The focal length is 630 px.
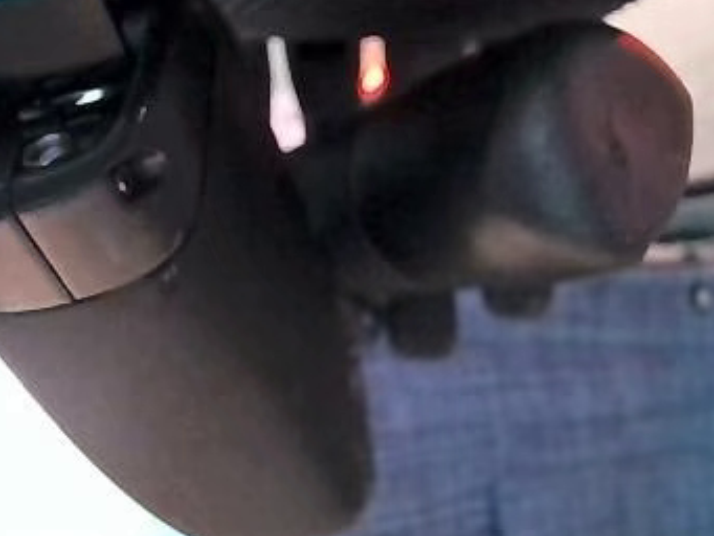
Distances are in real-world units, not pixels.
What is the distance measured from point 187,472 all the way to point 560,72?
0.068m

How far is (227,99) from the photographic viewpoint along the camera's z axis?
0.069 meters

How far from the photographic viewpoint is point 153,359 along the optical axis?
0.232ft

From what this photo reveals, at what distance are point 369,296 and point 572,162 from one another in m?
0.043

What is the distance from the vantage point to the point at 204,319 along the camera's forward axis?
7.0 cm

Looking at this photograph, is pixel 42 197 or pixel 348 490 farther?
pixel 348 490

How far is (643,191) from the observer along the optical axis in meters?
0.078

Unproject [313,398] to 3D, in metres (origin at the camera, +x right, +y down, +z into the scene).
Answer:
(-0.006, 0.018, 0.086)

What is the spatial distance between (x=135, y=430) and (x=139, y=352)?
0.013 m

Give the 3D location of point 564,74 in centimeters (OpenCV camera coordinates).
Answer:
(2.4, -2.2, 7.3)

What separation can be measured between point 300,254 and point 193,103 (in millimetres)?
25

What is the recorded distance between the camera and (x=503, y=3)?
0.233 ft

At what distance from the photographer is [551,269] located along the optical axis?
81 millimetres

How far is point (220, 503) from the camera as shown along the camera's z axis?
8.9 centimetres

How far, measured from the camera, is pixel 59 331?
67 mm

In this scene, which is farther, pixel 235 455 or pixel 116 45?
pixel 235 455

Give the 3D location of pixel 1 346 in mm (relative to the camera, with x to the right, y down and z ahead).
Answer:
(-39, 8, 68)

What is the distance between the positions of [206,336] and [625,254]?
2.01 inches

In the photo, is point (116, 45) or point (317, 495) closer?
point (116, 45)

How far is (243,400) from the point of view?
0.078 m

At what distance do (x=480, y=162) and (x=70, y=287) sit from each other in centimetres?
4.8
